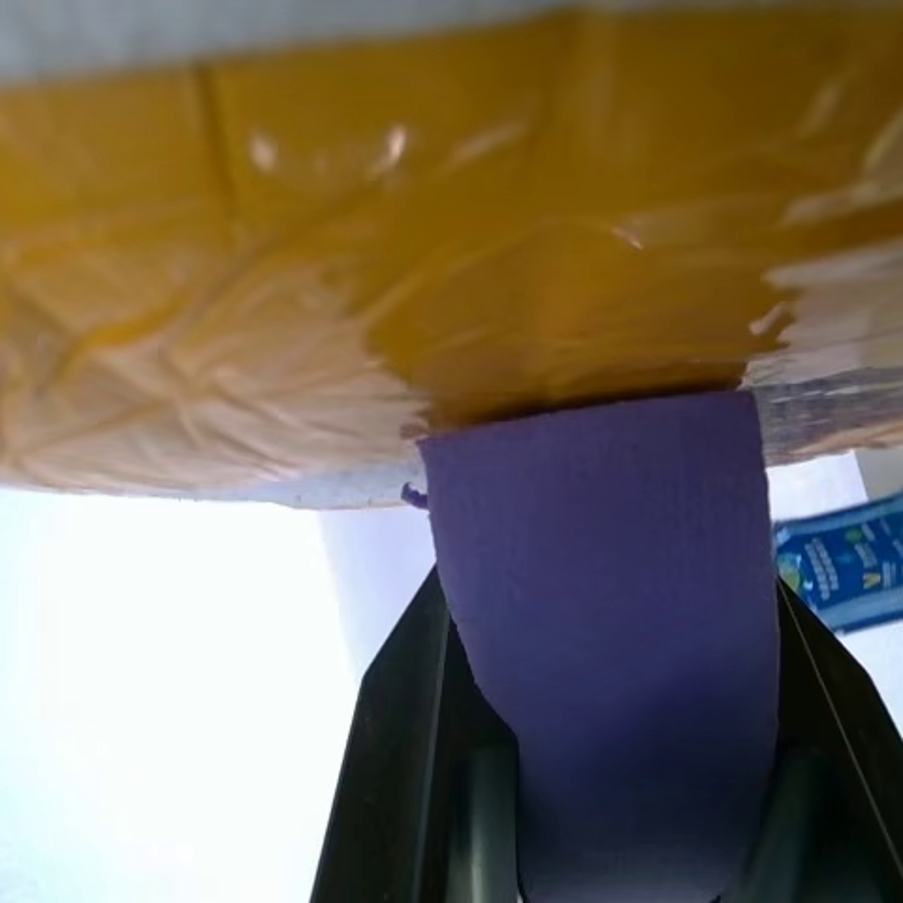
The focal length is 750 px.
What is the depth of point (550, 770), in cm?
6.3
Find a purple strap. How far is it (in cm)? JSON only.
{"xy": [601, 531], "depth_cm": 5.8}
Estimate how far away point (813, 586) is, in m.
0.375
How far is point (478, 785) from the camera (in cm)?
6.0
